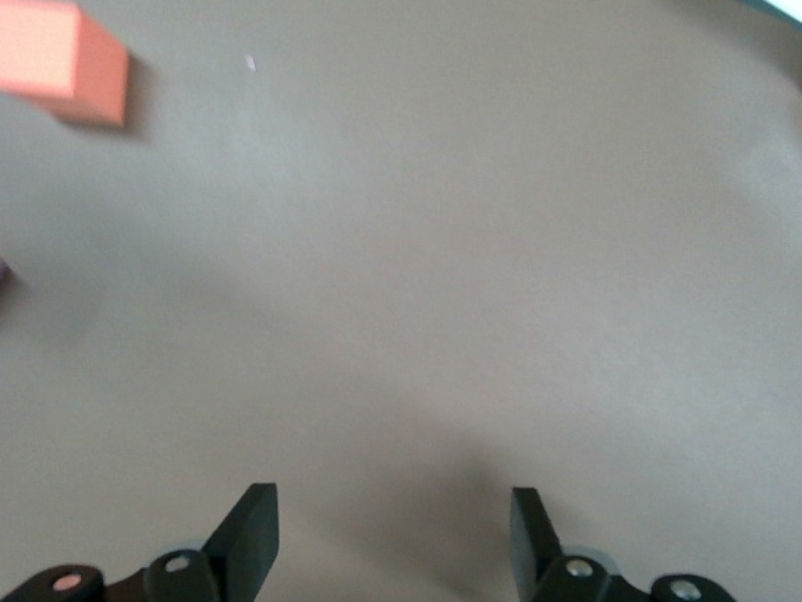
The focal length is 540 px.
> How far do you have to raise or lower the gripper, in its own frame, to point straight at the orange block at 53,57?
up: 22.9cm
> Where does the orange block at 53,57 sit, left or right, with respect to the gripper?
left
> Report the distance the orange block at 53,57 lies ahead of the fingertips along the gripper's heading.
23.4cm
